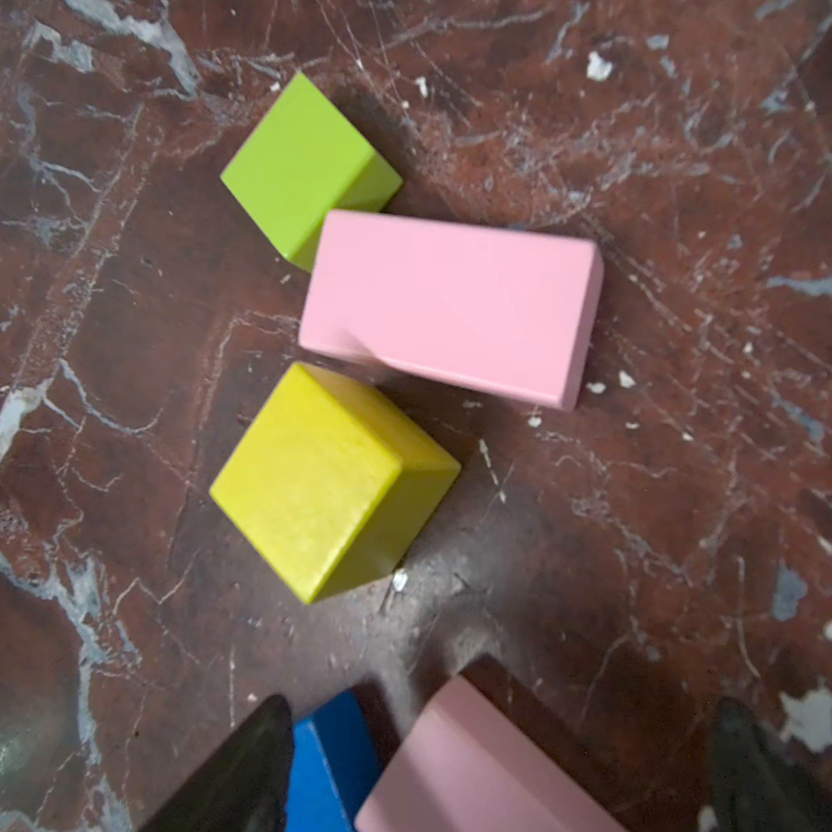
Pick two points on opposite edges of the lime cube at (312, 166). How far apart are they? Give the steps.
Physical size ≈ 3.0 cm
Opposite edges: (255, 222), (355, 127)
Apparent size = √((355 - 255)² + (222 - 127)²) = 138 px
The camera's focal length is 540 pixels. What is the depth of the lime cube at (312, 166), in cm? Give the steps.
Distance from the camera = focal length · physical size / apparent size = 540 · 3.0 / 138 = 11.7 cm
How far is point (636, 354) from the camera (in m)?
0.110
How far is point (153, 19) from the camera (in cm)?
16.2
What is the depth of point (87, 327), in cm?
16.0
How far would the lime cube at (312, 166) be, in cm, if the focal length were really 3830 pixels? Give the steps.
Distance from the camera = focal length · physical size / apparent size = 3830 · 3.0 / 138 = 83.3 cm
